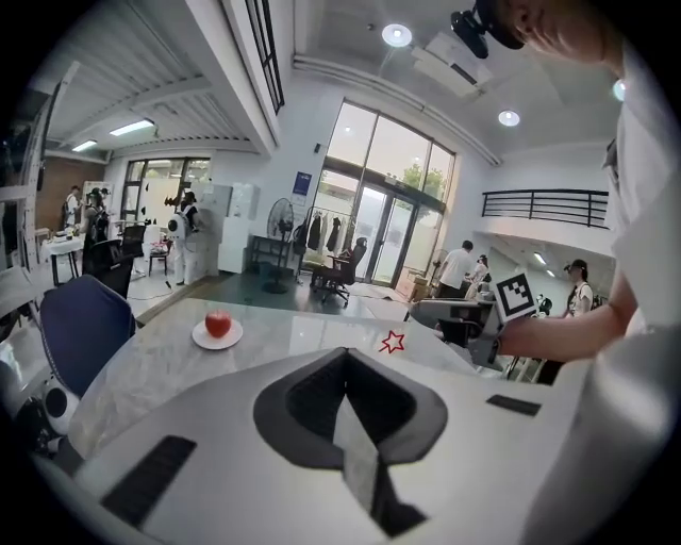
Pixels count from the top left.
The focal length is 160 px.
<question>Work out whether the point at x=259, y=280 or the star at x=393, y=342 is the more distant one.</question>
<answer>point at x=259, y=280</answer>
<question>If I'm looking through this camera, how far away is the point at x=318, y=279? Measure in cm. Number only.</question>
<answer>298.1</answer>
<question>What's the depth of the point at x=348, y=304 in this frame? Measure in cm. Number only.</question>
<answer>258.3</answer>
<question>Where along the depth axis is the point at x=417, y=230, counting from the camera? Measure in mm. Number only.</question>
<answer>3866</answer>
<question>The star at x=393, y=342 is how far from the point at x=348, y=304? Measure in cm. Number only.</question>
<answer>200.6</answer>
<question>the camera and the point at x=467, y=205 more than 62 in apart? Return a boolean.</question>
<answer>true</answer>
